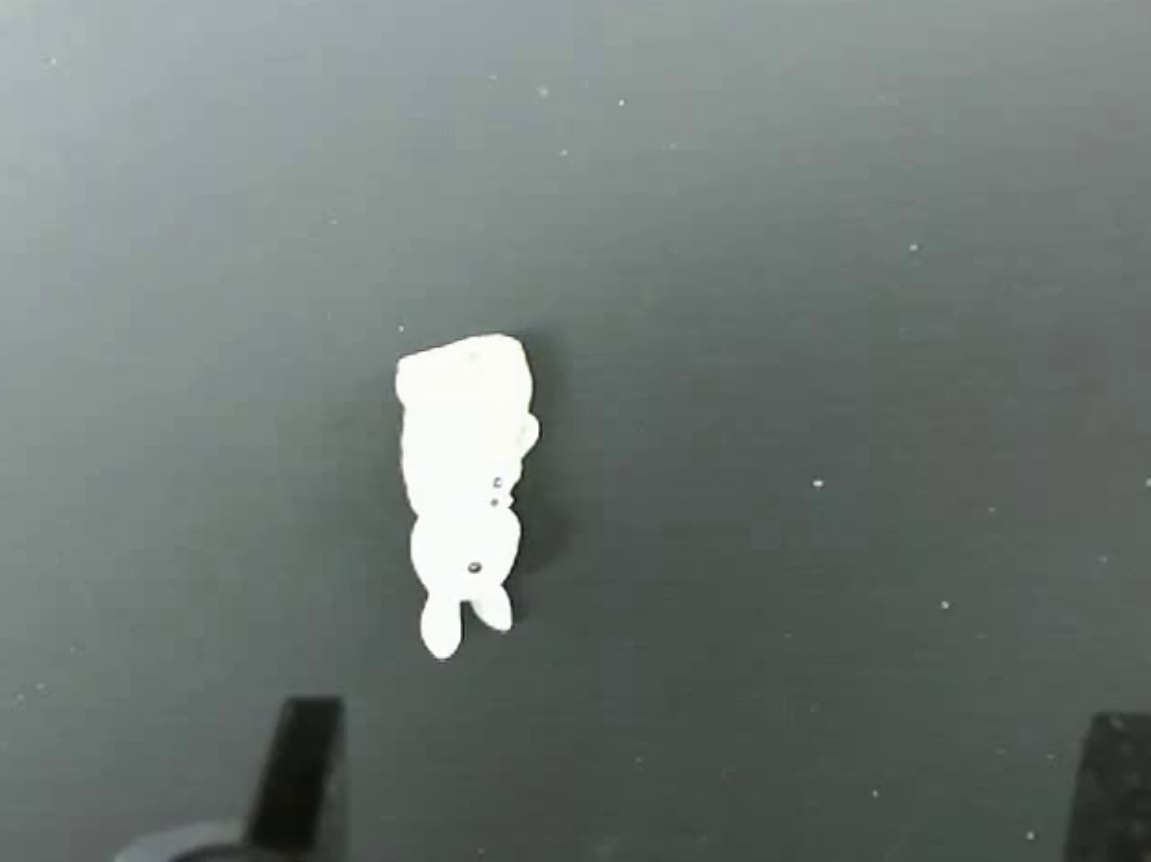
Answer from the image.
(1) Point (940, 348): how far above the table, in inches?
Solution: 0.0 in
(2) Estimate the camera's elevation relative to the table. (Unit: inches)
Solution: 16.2 in
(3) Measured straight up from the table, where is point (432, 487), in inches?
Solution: 0.6 in
